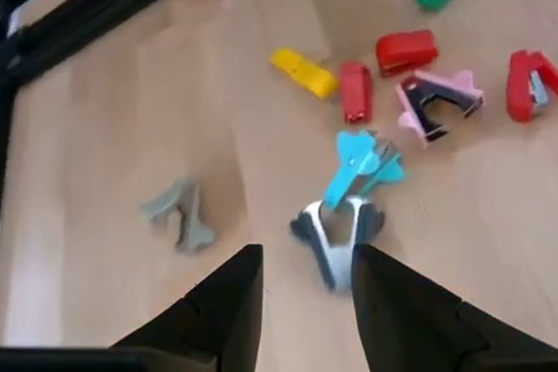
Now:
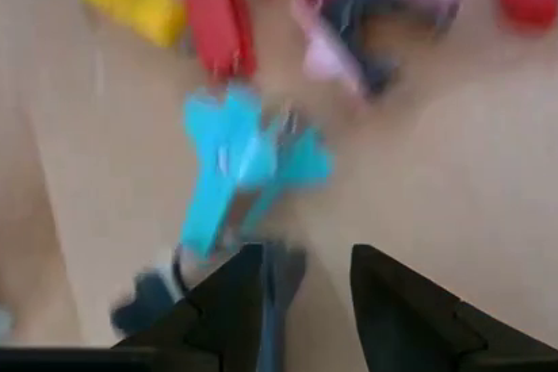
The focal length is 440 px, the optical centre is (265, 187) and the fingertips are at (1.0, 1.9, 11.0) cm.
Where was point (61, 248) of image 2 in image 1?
[245, 200]
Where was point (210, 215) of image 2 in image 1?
[341, 187]
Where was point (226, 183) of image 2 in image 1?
[352, 173]
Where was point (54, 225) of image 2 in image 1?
[243, 185]
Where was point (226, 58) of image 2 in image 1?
[357, 112]
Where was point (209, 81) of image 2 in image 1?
[344, 121]
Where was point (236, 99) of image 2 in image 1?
[363, 134]
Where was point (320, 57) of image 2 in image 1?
[407, 117]
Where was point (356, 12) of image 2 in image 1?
[428, 98]
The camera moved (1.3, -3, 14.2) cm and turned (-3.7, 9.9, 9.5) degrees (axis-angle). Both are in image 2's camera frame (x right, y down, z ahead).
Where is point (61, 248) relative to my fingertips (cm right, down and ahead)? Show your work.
In image 1: (245, 200)
Lens distortion: small
Without the rotation = (245, 200) rotated by (3.7, -9.9, -9.5) degrees = (168, 181)
Parallax in x = 168 - 61 = 107 px
Pixels from centre = 168 - 265 = -97 px
Depth = (focal length · move right - pixels from centre · move ahead) / parallax = (440 · 1.3 - (-97) · 14.2) / 107 = (572 - (-1377.4)) / 107 = 1949.4 / 107 = 18.2 cm
Right of the camera = (x - centre x) · depth / focal length = (61 - 265) · 18.2 / 440 = -8.4 cm
Down from the camera = (y - centre y) · depth / focal length = (248 - 187) · 18.2 / 440 = 2.5 cm
Offset = (right, down, depth) - fingertips = (-8.4, 2.5, 18.2) - (1.0, 1.9, 11.0) = (-9.4, 0.6, 7.2) cm
Would the fingertips close on that exact spot? no
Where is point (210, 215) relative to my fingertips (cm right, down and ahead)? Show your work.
In image 1: (341, 187)
Lens distortion: small
Without the rotation = (341, 187) rotated by (3.7, -9.9, -9.5) degrees = (261, 153)
Parallax in y = 153 - 215 = -62 px
Pixels from centre = 153 - 187 = -34 px
Depth = (focal length · move down - pixels from centre · move ahead) / parallax = (440 · (-3) - (-34) · 14.2) / (-62) = (-1320 - (-482.8)) / (-62) = -837.2 / (-62) = 13.5 cm
Right of the camera = (x - centre x) · depth / focal length = (210 - 265) · 13.5 / 440 = -1.7 cm
Down from the camera = (y - centre y) · depth / focal length = (215 - 187) · 13.5 / 440 = 0.9 cm
Offset = (right, down, depth) - fingertips = (-1.7, 0.9, 13.5) - (1.0, 1.9, 11.0) = (-2.7, -1.0, 2.5) cm
Would the fingertips close on that exact spot? no
